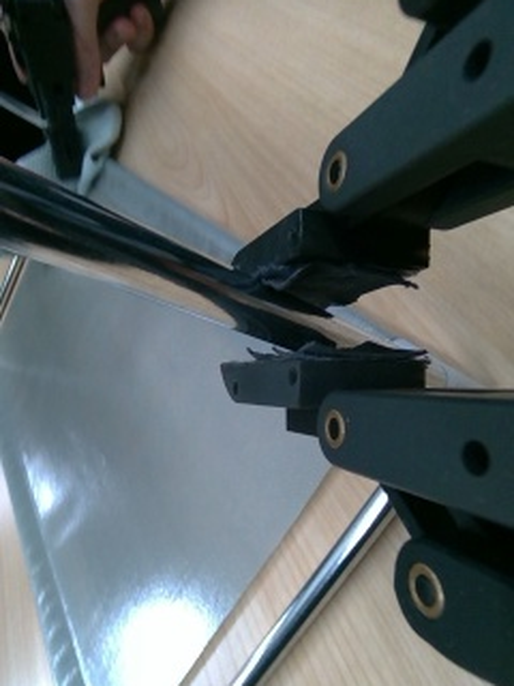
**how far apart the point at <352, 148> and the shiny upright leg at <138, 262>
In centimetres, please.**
3.7

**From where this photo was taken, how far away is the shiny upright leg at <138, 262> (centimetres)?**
7.5

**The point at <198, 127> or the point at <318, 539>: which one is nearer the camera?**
point at <318, 539>

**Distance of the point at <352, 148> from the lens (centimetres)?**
7.1

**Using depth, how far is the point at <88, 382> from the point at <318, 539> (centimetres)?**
22.0

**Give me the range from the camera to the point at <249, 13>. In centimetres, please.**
29.7

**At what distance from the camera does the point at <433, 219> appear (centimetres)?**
7.8

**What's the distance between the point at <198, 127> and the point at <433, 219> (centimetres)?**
26.8

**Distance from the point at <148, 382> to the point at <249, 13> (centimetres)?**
23.3

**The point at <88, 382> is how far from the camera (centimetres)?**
33.1

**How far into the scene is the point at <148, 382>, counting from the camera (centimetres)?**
27.6

